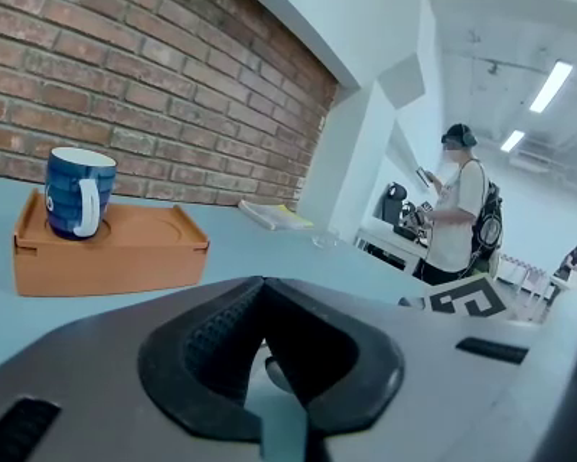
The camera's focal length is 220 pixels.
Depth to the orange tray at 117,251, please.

20.4 cm

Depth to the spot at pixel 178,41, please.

35.6 cm

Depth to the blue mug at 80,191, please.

14.9 cm

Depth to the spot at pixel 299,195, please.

105.4 cm

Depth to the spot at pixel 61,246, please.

15.3 cm

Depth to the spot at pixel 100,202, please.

17.6 cm

